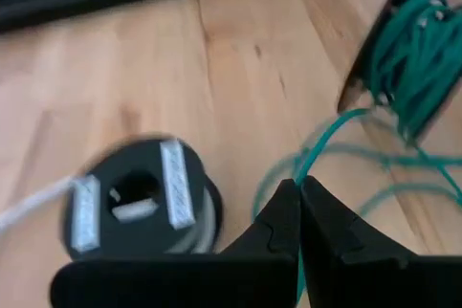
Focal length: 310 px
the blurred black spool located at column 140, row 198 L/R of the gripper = left
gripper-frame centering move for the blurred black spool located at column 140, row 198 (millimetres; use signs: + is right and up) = (-73, -22)
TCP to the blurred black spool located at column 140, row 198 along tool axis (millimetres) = 33
